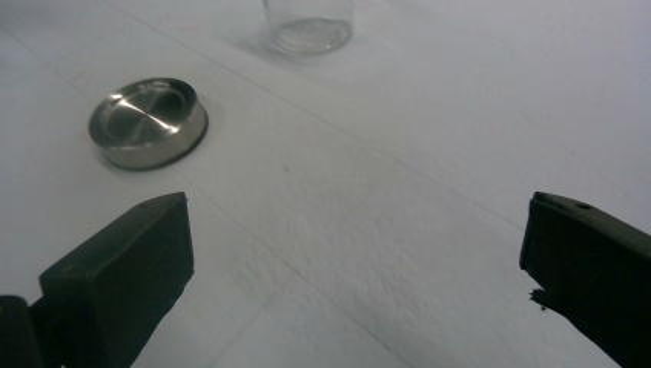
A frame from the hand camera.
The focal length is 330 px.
- What's the camera's distance to the point at (191, 158)?
- About 22.0 centimeters
- Could you estimate how far the point at (360, 213) is from the camera?
- About 18.9 centimeters
- In three-dimensional space, how far apart are the point at (313, 313) and the point at (191, 158)?
- About 13.0 centimeters
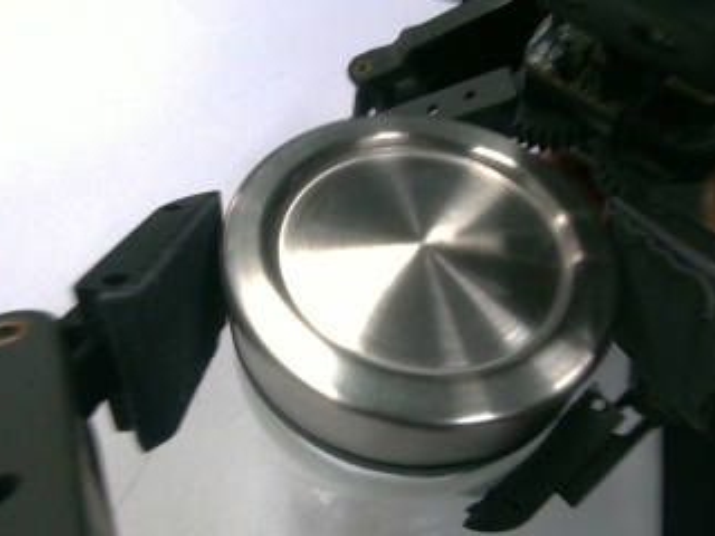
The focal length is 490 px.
- What's the camera's distance to the point at (235, 458)?
- About 19.9 centimeters
- Could you estimate how far the point at (532, 304) is from the camera?
- About 8.0 centimeters
- In three-dimensional space, how far apart are the point at (103, 164) and the point at (278, 186)?
- About 24.7 centimeters
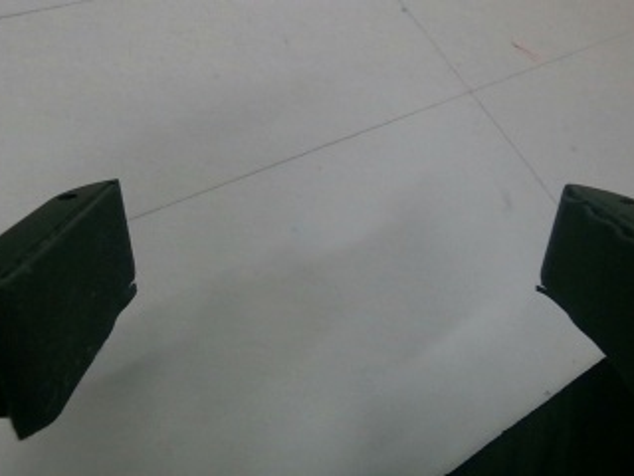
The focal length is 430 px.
- What's the camera's distance to the point at (442, 24)?
- About 19.2 centimeters
- Could you estimate how far the point at (288, 419) is from the camera?
- About 11.7 centimeters
- In three-dimensional space, how far apart are the point at (107, 443) and the point at (288, 419)?
- About 4.6 centimeters
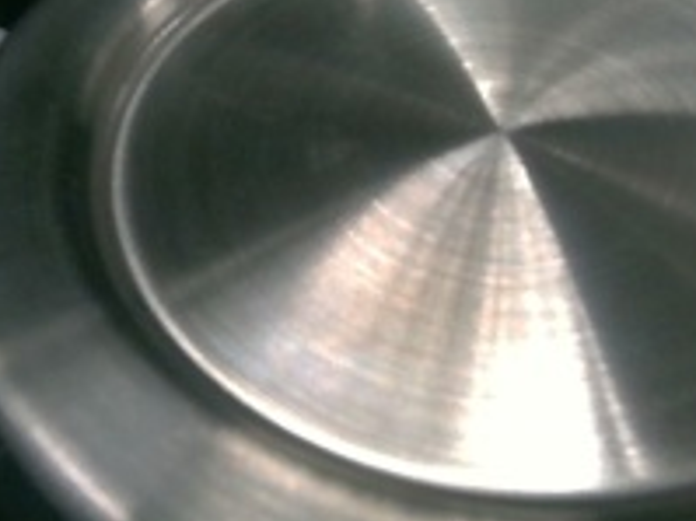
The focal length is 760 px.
- What's the camera's distance to the point at (113, 5)?
- About 10.0 centimeters
- Could you estimate how far the point at (337, 197) is from the camera?
- About 8.8 centimeters
- In three-dimensional space, how far apart are the point at (113, 5) and the point at (337, 197)?
- About 4.1 centimeters
